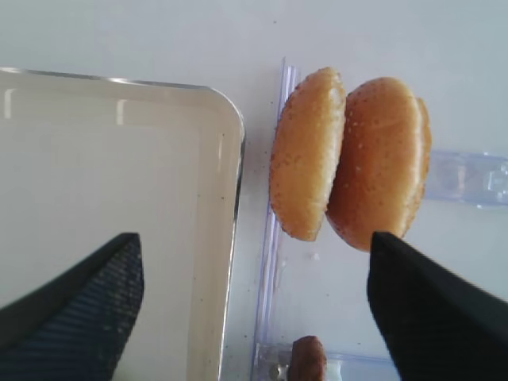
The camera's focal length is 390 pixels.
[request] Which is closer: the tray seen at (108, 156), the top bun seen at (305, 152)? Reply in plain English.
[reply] Closer: the top bun
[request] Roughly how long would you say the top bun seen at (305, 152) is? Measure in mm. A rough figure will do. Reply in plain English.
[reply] 85 mm.
